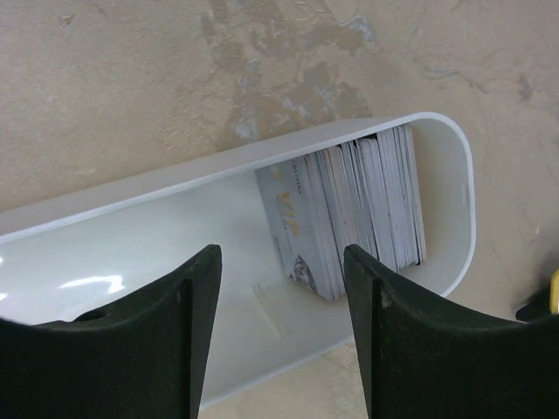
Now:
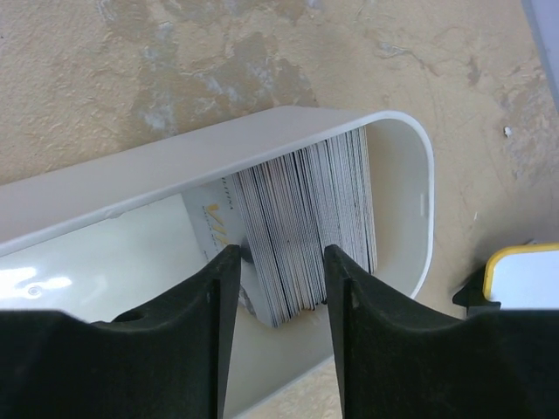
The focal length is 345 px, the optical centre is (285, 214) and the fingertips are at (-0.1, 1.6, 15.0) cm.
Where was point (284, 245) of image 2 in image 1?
[342, 226]
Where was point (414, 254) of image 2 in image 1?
[459, 244]
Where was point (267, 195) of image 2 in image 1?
[328, 181]
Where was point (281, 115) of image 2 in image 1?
[340, 123]
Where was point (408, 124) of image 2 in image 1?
[444, 123]
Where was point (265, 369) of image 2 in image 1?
[324, 331]
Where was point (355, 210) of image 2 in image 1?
[404, 201]
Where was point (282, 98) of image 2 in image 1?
[342, 113]
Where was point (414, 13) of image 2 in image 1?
[460, 40]
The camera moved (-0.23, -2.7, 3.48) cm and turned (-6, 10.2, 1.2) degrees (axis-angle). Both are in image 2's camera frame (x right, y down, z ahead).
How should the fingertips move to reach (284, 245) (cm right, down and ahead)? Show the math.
In image 1: (342, 226)
Lens distortion: small
Without the rotation = (342, 226) rotated by (6, -10.2, -1.2) degrees = (280, 189)
Shift in y = 189 - 245 = -56 px
Pixels from centre = 189 - 214 = -25 px
Depth = (focal length · move down - pixels from centre · move ahead) / shift = (345 · (-2.7) - (-25) · 3.48) / (-56) = (-931.5 - (-87)) / (-56) = -844.5 / (-56) = 15.1 cm
Right of the camera = (x - centre x) · depth / focal length = (284 - 285) · 15.1 / 345 = 0.0 cm
Down from the camera = (y - centre y) · depth / focal length = (245 - 214) · 15.1 / 345 = 1.4 cm
From the fingertips = (right, down, depth) - fingertips = (0.0, 1.4, 15.1) - (-0.1, 1.6, 15.0) = (0.1, -0.2, 0.1) cm
Is that point where the fingertips would close? yes
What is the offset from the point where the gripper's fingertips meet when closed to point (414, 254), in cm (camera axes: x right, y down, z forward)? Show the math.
In image 1: (459, 244)
Lens distortion: small
Without the rotation = (459, 244) rotated by (6, -10.2, -1.2) degrees = (387, 204)
Shift in y = 204 - 254 = -50 px
Pixels from centre = 204 - 214 = -10 px
Depth = (focal length · move down - pixels from centre · move ahead) / shift = (345 · (-2.7) - (-10) · 3.48) / (-50) = (-931.5 - (-34.8)) / (-50) = -896.7 / (-50) = 17.9 cm
Right of the camera = (x - centre x) · depth / focal length = (414 - 285) · 17.9 / 345 = 6.7 cm
Down from the camera = (y - centre y) · depth / focal length = (254 - 214) · 17.9 / 345 = 2.1 cm
From the fingertips = (right, down, depth) - fingertips = (6.7, 2.1, 17.9) - (-0.1, 1.6, 15.0) = (6.8, 0.5, 2.9) cm
Is that point where the fingertips would close? no
